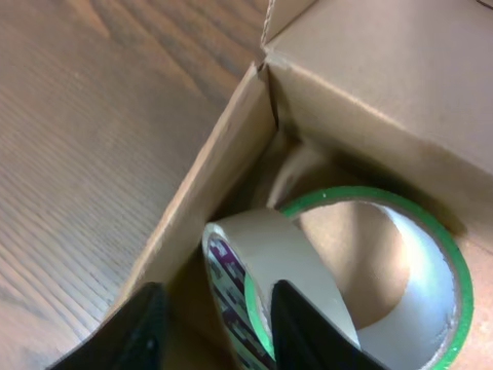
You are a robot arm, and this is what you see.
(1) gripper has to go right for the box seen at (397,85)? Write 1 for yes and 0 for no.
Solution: 1
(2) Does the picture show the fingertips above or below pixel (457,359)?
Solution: above
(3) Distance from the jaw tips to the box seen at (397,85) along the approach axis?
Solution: approximately 3.1 centimeters
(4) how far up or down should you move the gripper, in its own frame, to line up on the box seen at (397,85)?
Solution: up 5.7 centimeters
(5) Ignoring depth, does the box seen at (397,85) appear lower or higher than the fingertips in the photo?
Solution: higher
